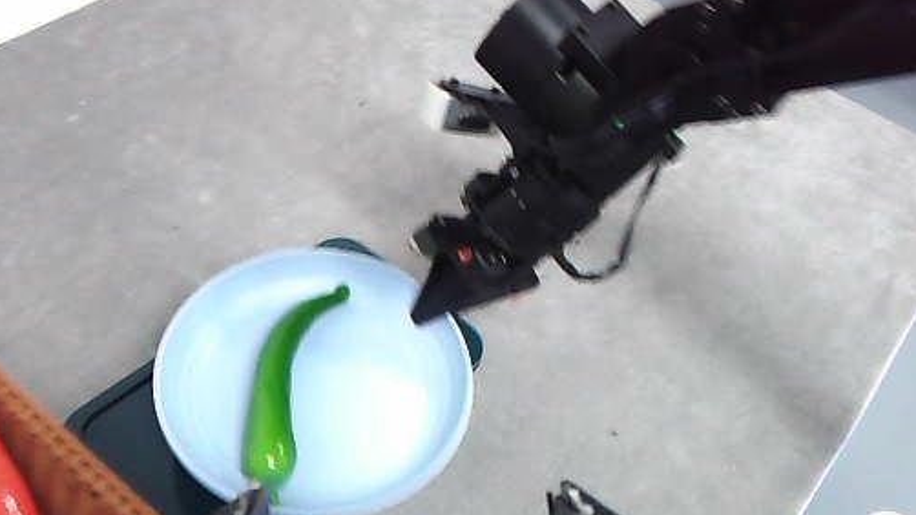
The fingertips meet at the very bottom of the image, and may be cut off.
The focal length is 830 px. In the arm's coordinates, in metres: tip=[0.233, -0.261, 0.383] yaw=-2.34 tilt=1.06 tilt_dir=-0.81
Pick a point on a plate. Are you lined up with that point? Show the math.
Plate: at (382, 384)
Spot straight below the gripper: below the picture
Offset right in the picture ≈ 0.004 m
Offset up in the picture ≈ 0.264 m
Picture right, in the arm's axes = (cos(yaw), sin(yaw)) = (cos(-2.34), sin(-2.34)) = (-0.696, -0.718)
Picture up, in the arm's axes = (-sin(yaw), cos(yaw)) = (0.718, -0.696)
Move = offset right × picture right + offset up × picture up = 0.004 × (-0.696, -0.718) + 0.264 × (0.718, -0.696) = (0.187, -0.187) m
Target = tip + move = (0.233, -0.261) + (0.187, -0.187) = (0.420, -0.448) m
Distance to move = √(0.187² + (-0.187)²) = 0.264 m
Lined up (within 0.02 m)? 0.264 ≥ 0.02, so no
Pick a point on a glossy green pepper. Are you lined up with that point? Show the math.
Glossy green pepper: at (272, 453)
Spot straight below the gripper: below the picture
Offset right in the picture ≈ -0.059 m
Offset up in the picture ≈ 0.193 m
Picture right, in the arm's axes = (cos(yaw), sin(yaw)) = (cos(-2.34), sin(-2.34)) = (-0.696, -0.718)
Picture up, in the arm's axes = (-sin(yaw), cos(yaw)) = (0.718, -0.696)
Move = offset right × picture right + offset up × picture up = -0.059 × (-0.696, -0.718) + 0.193 × (0.718, -0.696) = (0.180, -0.092) m
Target = tip + move = (0.233, -0.261) + (0.180, -0.092) = (0.413, -0.353) m
Distance to move = √(0.180² + (-0.092)²) = 0.202 m
Lined up (within 0.02 m)? 0.202 ≥ 0.02, so no
